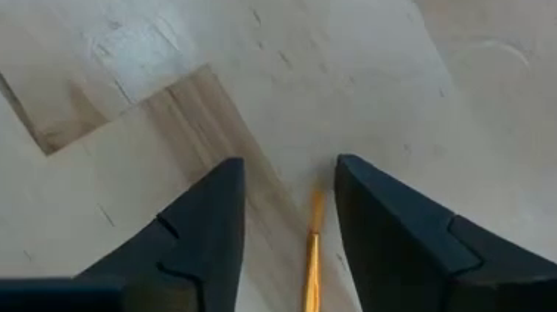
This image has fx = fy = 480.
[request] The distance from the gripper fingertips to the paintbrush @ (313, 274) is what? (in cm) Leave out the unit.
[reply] 2.1
